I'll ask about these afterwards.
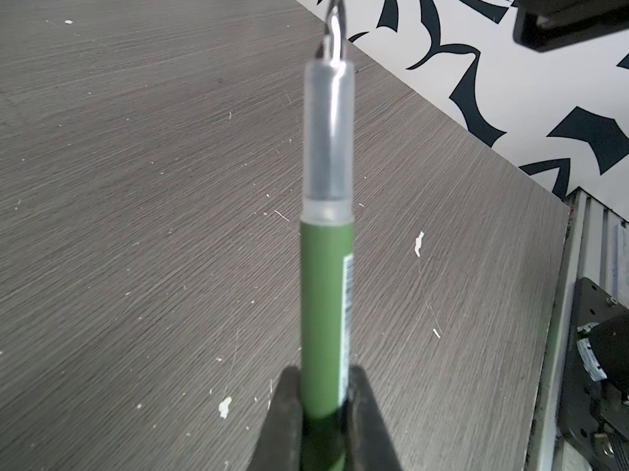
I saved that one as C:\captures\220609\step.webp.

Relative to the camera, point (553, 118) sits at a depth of 518 mm.
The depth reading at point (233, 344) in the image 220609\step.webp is 250 mm.
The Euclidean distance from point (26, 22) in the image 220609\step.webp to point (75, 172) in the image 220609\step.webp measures 214 mm.
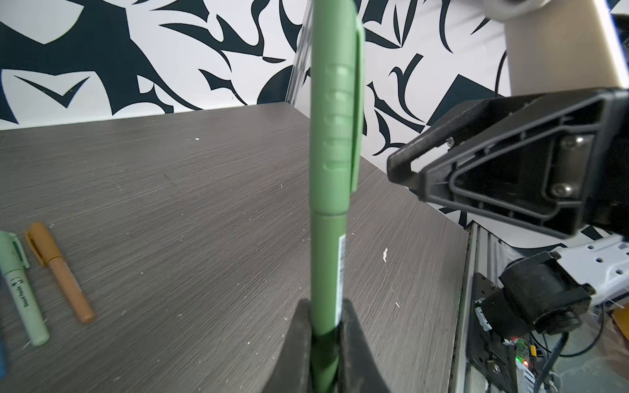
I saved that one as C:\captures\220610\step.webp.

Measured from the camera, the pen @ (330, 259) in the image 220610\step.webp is 65 mm away.
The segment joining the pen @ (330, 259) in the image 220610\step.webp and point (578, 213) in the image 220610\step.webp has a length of 127 mm.
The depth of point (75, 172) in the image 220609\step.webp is 277 mm.
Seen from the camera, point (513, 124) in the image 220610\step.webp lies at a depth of 101 mm.
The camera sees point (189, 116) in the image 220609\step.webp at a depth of 353 mm.
